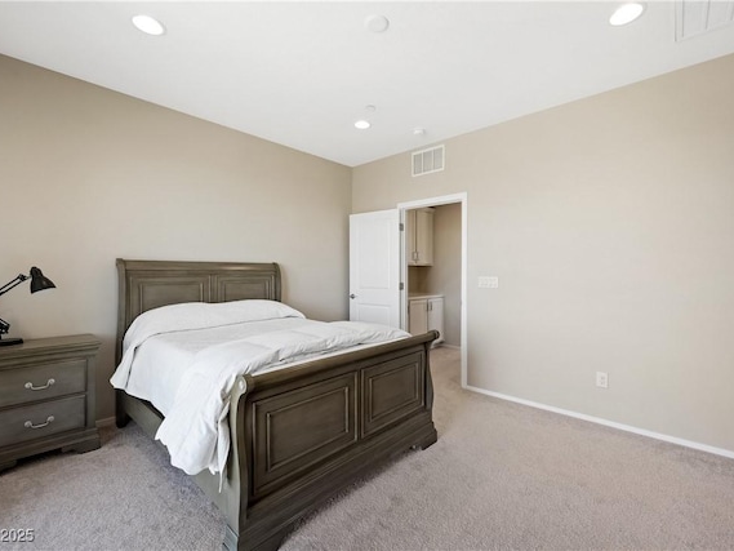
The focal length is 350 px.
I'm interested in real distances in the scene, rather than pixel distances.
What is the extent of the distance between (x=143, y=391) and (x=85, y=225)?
1.45m

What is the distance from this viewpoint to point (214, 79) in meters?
2.71

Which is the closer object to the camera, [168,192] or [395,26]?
[395,26]

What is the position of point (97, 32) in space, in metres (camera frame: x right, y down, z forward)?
(-1.67, -1.51, 2.20)

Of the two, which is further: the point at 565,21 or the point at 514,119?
the point at 514,119

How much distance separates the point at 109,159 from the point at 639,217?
4.23m

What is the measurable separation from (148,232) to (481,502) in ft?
10.6

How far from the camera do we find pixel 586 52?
91.0 inches

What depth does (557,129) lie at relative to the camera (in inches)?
120

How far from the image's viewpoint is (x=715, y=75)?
7.69 feet

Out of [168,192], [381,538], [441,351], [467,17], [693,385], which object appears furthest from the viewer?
[441,351]

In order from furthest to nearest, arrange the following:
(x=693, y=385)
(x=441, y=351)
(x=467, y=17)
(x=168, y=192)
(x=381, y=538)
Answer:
(x=441, y=351)
(x=168, y=192)
(x=693, y=385)
(x=467, y=17)
(x=381, y=538)

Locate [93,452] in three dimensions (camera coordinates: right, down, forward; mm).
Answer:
(-1853, 1199, 2409)

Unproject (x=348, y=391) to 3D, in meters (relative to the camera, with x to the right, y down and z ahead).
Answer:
(-0.10, 0.66, 1.99)

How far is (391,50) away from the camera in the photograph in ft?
7.61

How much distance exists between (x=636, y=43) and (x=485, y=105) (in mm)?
1092

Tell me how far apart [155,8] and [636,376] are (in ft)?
13.4

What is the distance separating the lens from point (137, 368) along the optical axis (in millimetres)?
2408

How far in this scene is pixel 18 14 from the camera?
2072mm

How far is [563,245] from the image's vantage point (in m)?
3.05

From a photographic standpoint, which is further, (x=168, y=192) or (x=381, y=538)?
(x=168, y=192)

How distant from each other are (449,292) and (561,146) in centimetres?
312

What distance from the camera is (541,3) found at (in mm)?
1896
